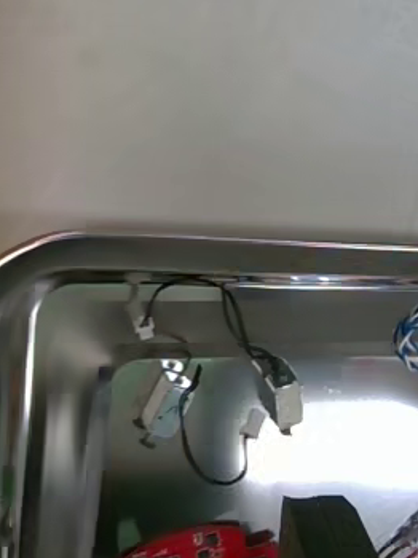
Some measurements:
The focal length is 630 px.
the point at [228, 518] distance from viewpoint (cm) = 28
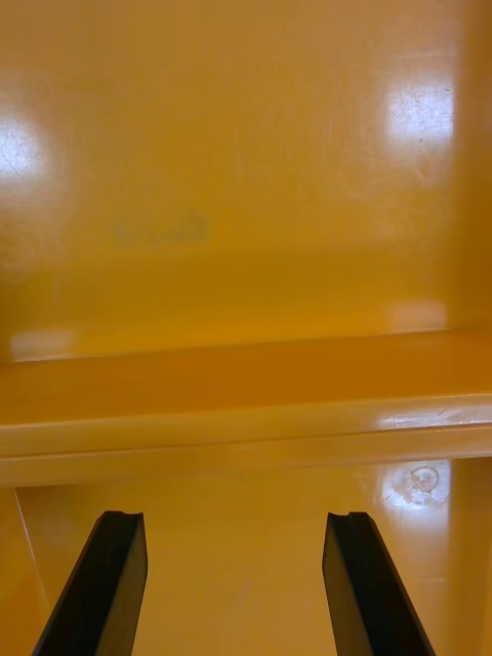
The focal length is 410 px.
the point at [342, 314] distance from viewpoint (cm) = 22
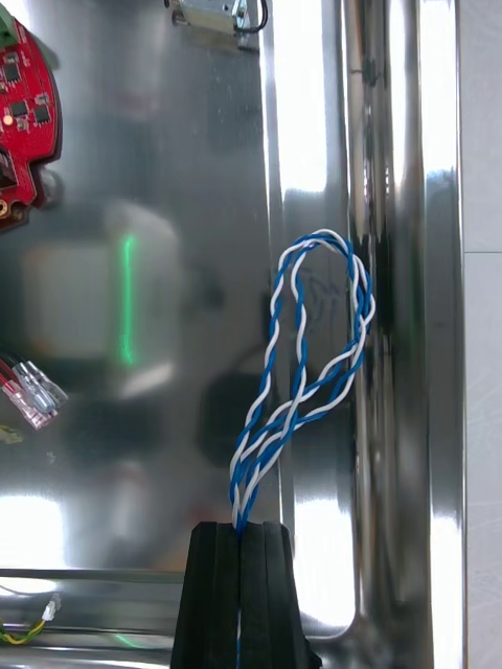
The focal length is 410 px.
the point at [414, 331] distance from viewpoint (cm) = 13
